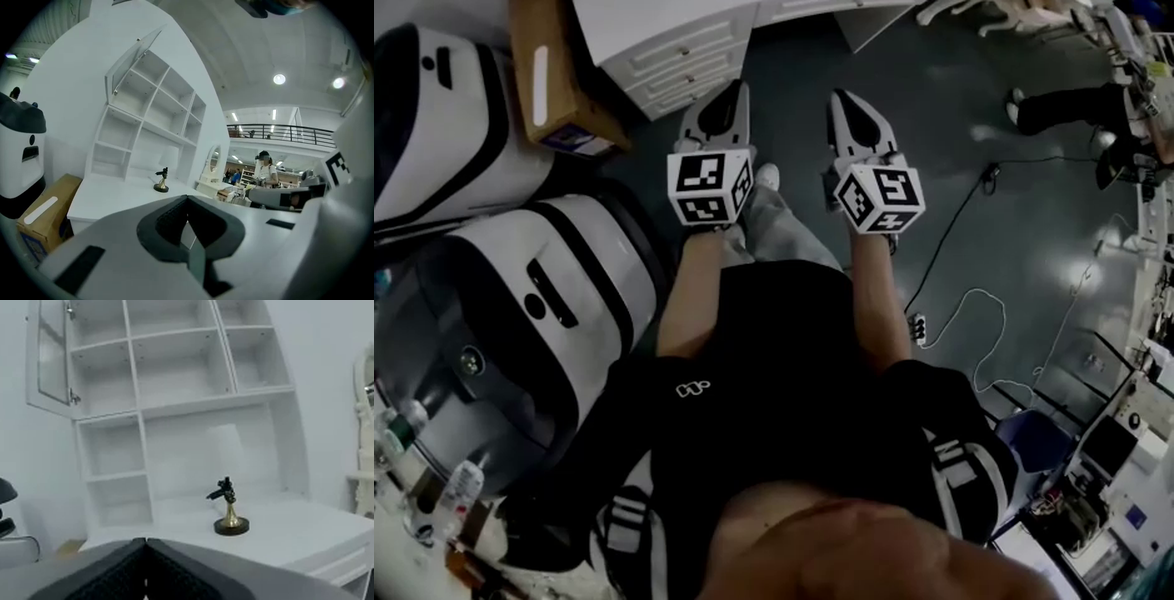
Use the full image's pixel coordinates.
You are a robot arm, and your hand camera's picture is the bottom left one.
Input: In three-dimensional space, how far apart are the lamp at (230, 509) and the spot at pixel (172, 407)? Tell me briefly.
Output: 473 mm or so.
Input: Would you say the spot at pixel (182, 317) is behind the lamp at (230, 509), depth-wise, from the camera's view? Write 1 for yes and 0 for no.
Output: 1
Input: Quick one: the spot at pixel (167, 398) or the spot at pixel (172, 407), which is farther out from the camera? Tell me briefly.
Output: Farther: the spot at pixel (167, 398)
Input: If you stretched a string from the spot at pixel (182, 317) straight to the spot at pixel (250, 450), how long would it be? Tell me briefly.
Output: Roughly 858 mm.
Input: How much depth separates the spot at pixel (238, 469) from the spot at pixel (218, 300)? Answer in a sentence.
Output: My estimate is 336 mm.
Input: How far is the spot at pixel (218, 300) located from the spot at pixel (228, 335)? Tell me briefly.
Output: Somewhere around 329 mm.
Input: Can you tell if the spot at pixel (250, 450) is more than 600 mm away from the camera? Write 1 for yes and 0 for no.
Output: 1
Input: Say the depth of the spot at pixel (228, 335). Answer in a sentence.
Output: Its depth is about 901 mm.
